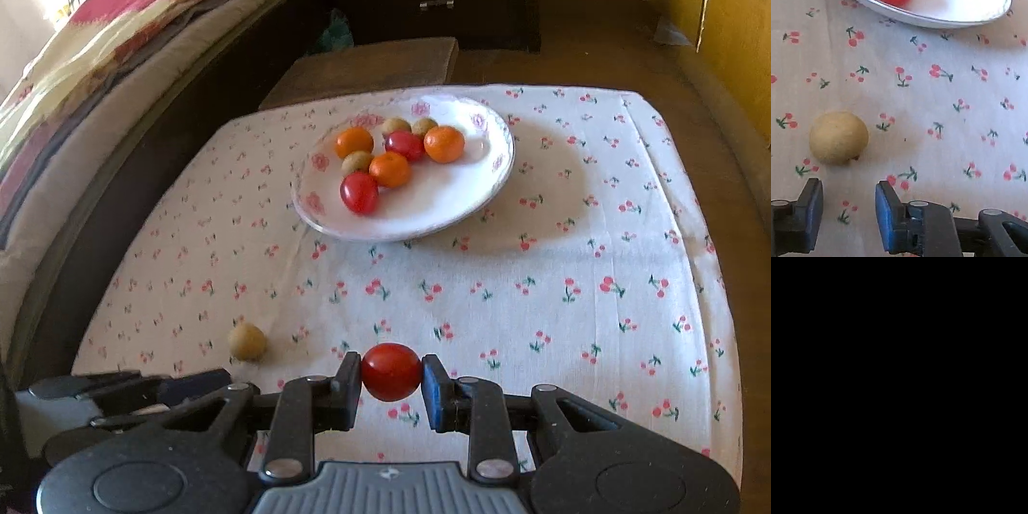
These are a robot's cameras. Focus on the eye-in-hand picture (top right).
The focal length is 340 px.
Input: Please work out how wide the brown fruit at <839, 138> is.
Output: Around 31 millimeters.
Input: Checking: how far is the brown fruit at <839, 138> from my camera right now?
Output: Around 170 millimeters.
